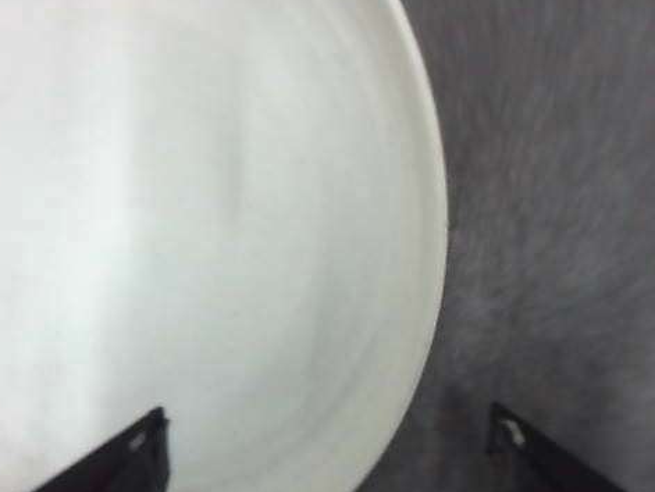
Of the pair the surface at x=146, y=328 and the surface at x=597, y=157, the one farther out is the surface at x=146, y=328.
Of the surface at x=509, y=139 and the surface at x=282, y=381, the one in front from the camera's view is the surface at x=509, y=139.
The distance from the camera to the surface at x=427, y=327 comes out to 0.15 metres.
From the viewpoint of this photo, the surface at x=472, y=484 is 0.15 metres away.
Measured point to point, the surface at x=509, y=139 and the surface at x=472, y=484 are 0.08 metres apart.
